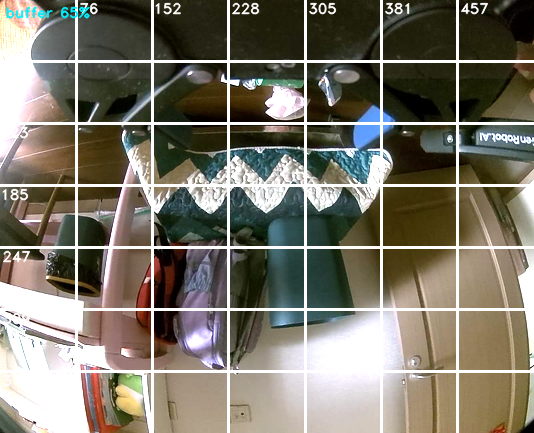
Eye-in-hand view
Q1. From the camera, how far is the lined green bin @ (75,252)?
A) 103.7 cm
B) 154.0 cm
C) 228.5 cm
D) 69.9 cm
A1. D) 69.9 cm

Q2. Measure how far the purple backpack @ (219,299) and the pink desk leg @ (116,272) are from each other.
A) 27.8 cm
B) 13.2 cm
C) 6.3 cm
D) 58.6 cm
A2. A) 27.8 cm

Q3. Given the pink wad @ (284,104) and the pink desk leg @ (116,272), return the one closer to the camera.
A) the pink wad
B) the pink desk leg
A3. B) the pink desk leg

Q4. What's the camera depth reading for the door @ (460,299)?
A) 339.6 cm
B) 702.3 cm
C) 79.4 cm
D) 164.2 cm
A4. C) 79.4 cm

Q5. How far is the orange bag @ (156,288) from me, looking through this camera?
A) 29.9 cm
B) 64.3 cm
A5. B) 64.3 cm

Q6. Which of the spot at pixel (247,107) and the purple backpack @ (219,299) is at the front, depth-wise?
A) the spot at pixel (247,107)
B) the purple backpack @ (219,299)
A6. B) the purple backpack @ (219,299)

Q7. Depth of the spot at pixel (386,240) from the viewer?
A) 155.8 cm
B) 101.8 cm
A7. B) 101.8 cm

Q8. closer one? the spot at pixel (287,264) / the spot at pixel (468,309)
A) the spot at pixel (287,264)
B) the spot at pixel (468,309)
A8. A) the spot at pixel (287,264)

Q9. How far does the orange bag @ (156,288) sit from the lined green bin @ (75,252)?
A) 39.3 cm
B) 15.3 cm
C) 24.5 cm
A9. A) 39.3 cm

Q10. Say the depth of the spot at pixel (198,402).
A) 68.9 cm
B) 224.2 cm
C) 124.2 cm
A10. A) 68.9 cm

